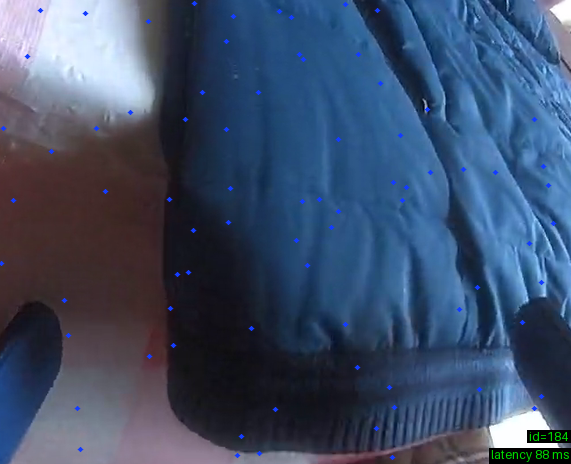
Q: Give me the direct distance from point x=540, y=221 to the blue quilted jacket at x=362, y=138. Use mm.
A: 84 millimeters
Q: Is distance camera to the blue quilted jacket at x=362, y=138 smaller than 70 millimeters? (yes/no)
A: no
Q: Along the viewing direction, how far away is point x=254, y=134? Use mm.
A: 94 millimeters
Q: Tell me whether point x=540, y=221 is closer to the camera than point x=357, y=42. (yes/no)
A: no
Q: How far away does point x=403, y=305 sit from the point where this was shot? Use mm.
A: 106 millimeters
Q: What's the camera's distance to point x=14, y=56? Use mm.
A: 77 millimeters
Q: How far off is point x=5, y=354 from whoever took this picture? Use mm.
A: 89 millimeters
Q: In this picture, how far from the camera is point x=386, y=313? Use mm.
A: 103 millimeters
